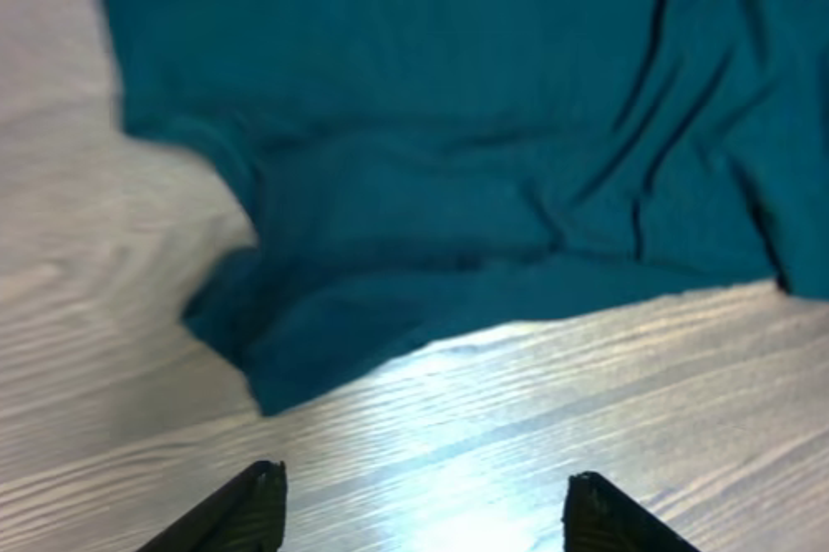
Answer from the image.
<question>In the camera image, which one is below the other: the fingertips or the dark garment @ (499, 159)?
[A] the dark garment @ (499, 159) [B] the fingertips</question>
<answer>B</answer>
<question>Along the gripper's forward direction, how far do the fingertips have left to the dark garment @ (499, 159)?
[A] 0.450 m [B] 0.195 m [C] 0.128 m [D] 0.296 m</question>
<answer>D</answer>
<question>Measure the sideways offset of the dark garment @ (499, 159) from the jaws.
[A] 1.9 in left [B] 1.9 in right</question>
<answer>B</answer>
